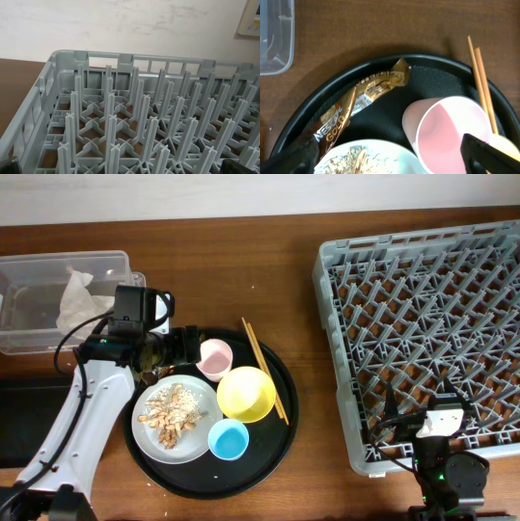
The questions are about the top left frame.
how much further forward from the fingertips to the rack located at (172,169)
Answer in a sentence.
Counting only the direction the gripper points, the rack located at (172,169) is ahead of the jaw tips by 15.2 cm.
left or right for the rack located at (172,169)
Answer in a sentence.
Relative to the end effector, the rack located at (172,169) falls on the right.
